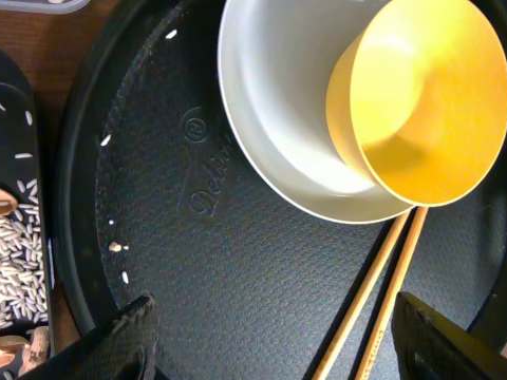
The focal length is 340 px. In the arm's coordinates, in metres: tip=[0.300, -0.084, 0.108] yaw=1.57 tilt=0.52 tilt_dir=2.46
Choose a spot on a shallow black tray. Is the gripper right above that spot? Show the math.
Shallow black tray: at (250, 268)
Spot straight below the gripper: (209, 235)
Offset right in the picture ~ 0.026 m
Offset up in the picture ~ -0.023 m
Picture right, in the arm's axes = (cos(yaw), sin(yaw)) = (cos(1.57), sin(1.57)) = (0.001, 1.000)
Picture up, in the arm's axes = (-sin(yaw), cos(yaw)) = (-1.000, 0.001)
Move = offset right * picture right + offset up * picture up = 0.026 * (0.001, 1.000) + (-0.023) * (-1.000, 0.001) = (0.023, 0.026) m
Target = tip + move = (0.300, -0.084) + (0.023, 0.026) = (0.323, -0.058) m
Distance to move = sqrt(0.023**2 + 0.026**2) = 0.035 m
Lined up (within 0.02 m)? 0.035 >= 0.02, so no
